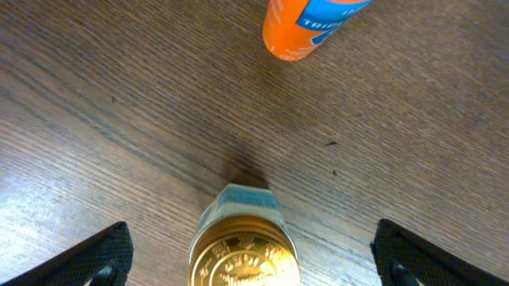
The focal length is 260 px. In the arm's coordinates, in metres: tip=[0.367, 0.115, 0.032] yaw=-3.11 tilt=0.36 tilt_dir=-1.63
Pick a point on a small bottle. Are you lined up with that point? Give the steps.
Small bottle: at (303, 21)
Where the gripper would land: (253, 234)
Error right in the picture ≈ 0.014 m
Error up in the picture ≈ 0.073 m
Picture right, in the arm's axes = (cos(yaw), sin(yaw)) = (cos(-3.11), sin(-3.11)) = (-1.000, -0.032)
Picture up, in the arm's axes = (-sin(yaw), cos(yaw)) = (0.032, -1.000)
Move = error right * picture right + error up * picture up = 0.014 * (-1.000, -0.032) + 0.073 * (0.032, -1.000) = (-0.012, -0.073) m
Goal = tip + move = (0.367, 0.115) + (-0.012, -0.073) = (0.355, 0.042) m
Distance to move = sqrt((-0.012)^2 + (-0.073)^2) = 0.074 m
Lined up (within 0.02 m)? 0.074 >= 0.02, so no
